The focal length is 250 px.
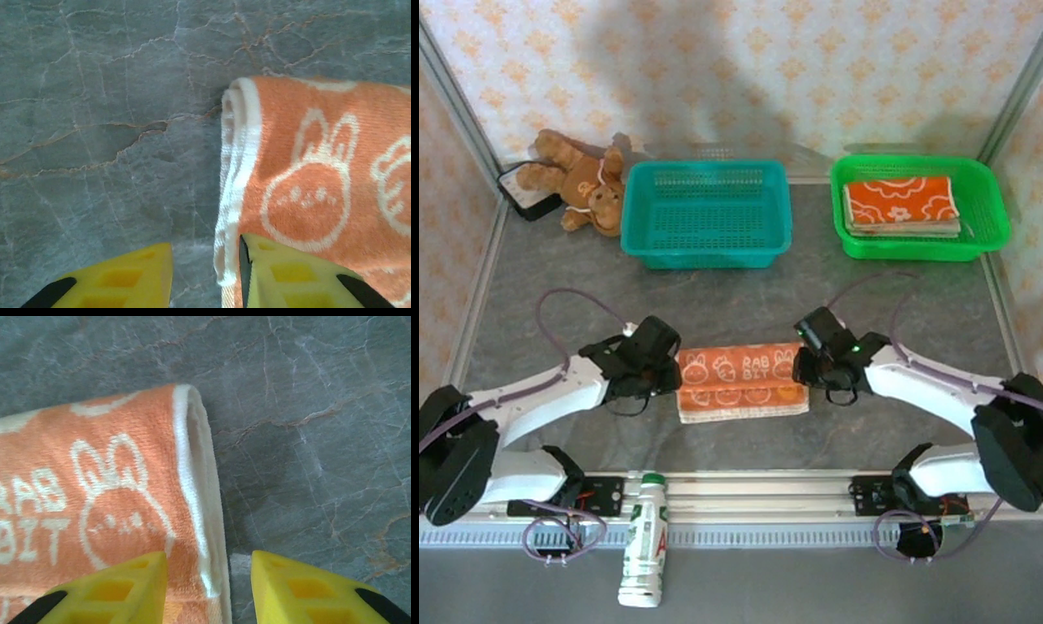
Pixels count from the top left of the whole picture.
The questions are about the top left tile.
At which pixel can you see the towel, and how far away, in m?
[321,160], 0.111 m

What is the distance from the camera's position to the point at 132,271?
2.81 inches

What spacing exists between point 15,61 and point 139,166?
62 millimetres

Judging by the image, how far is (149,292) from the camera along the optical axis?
60 mm

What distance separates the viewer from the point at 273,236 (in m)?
0.113

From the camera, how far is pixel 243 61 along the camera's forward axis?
0.118 m

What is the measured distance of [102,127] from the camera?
10.6cm

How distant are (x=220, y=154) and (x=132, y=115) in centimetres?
4.4

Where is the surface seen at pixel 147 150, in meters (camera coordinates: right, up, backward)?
(-0.024, 0.002, -0.112)

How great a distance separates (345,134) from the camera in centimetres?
11.1

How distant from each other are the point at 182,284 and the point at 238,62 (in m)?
0.110

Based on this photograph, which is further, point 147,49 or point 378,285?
point 378,285

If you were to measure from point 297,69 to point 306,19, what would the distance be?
24 millimetres

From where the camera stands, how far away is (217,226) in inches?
4.48

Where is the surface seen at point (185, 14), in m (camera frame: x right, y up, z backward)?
(-0.007, 0.061, -0.109)

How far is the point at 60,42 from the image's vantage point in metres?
0.098

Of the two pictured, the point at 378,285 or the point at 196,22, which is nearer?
the point at 196,22

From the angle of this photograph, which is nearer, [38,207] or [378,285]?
[38,207]
